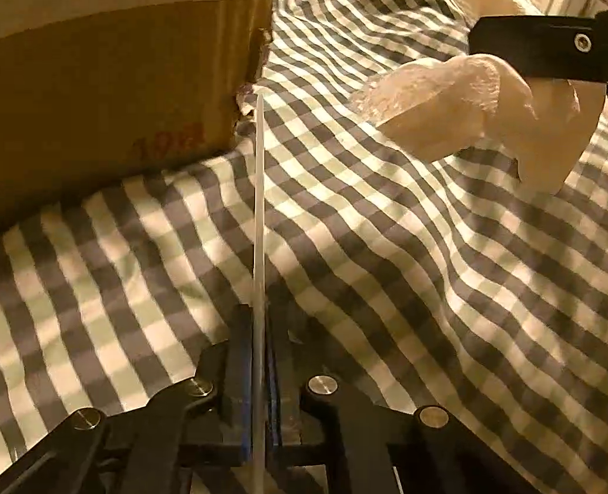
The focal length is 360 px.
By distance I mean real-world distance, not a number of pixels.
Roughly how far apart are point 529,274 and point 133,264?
0.580 feet

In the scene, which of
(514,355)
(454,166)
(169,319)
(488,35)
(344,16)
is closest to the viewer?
(488,35)

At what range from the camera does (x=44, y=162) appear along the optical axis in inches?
3.50

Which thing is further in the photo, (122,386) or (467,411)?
(467,411)

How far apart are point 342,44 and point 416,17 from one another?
8.3cm

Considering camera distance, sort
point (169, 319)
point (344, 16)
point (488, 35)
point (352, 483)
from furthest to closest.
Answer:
point (344, 16), point (169, 319), point (488, 35), point (352, 483)

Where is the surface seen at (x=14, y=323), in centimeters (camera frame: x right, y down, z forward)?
(-9.6, 2.8, 9.2)

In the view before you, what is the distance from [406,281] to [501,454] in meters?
0.085

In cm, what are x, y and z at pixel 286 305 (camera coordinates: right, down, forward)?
(-0.6, 2.1, 12.7)

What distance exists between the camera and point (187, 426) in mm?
68

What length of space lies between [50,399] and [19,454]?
24mm

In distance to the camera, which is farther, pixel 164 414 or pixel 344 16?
pixel 344 16

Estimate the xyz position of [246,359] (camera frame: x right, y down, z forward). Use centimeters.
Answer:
(-1.4, 3.0, 9.1)

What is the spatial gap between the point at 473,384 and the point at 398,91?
0.383 ft

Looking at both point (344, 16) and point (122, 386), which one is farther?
point (344, 16)

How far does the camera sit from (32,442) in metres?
0.077

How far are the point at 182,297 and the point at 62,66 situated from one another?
3.32 inches

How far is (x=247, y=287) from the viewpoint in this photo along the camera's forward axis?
5.08 inches

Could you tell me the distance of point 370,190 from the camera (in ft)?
0.552

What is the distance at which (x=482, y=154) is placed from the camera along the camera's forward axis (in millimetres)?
187

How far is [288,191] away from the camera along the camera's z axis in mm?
159

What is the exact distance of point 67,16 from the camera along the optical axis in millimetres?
60

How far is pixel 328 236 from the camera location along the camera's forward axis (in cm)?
14.8
